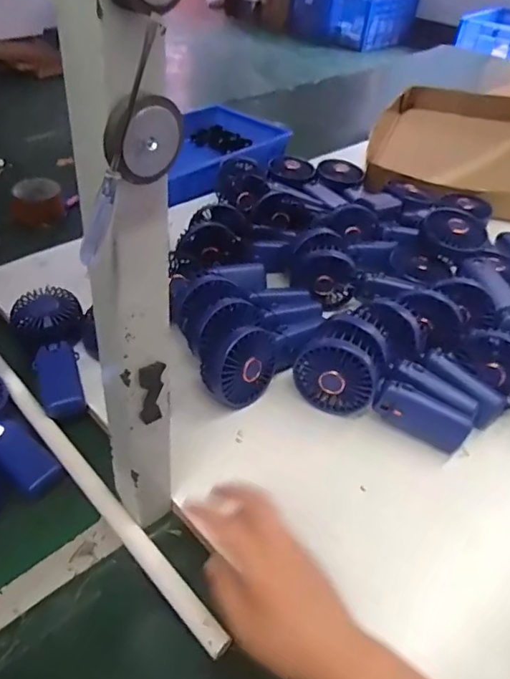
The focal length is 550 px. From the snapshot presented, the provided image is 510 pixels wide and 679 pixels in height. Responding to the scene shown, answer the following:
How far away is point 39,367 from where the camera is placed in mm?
604

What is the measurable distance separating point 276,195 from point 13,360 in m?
0.454

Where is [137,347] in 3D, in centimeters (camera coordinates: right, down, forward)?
(-8.0, 0.5, 36.7)

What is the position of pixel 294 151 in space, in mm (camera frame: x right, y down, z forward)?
(110, -561, 1640)

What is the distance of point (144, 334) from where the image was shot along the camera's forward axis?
0.364 meters

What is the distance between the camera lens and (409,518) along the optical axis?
550 millimetres

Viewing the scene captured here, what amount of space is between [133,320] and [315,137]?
4.787ft

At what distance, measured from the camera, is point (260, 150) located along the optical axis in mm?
1021

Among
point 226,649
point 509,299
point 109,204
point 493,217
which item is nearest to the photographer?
point 109,204

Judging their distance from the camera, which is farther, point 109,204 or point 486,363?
point 486,363

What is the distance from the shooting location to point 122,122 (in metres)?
0.251

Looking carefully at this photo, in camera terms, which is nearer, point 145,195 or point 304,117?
point 145,195

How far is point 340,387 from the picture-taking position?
1.969ft

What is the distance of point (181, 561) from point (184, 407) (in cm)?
16.5

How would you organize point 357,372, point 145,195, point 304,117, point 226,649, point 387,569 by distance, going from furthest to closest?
point 304,117, point 357,372, point 387,569, point 226,649, point 145,195

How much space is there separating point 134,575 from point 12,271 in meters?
0.462

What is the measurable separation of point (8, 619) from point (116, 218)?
350 mm

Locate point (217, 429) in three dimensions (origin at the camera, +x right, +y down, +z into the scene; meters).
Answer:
(-0.043, 0.095, 0.599)

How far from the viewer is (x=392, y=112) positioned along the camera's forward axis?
1.341 meters

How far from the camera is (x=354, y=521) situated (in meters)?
0.539

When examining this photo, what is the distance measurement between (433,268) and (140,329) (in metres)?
0.556

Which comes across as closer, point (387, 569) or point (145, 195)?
point (145, 195)

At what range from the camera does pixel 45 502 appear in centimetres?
52.4
